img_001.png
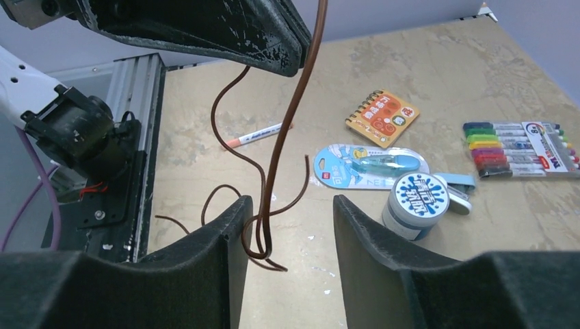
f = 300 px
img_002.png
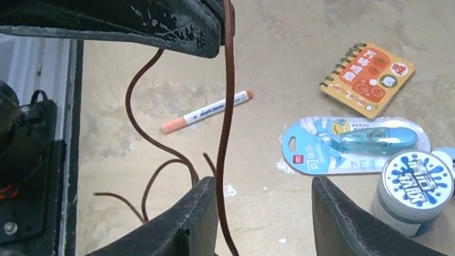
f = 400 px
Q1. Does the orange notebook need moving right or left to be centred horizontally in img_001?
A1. left

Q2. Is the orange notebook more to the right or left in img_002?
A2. right

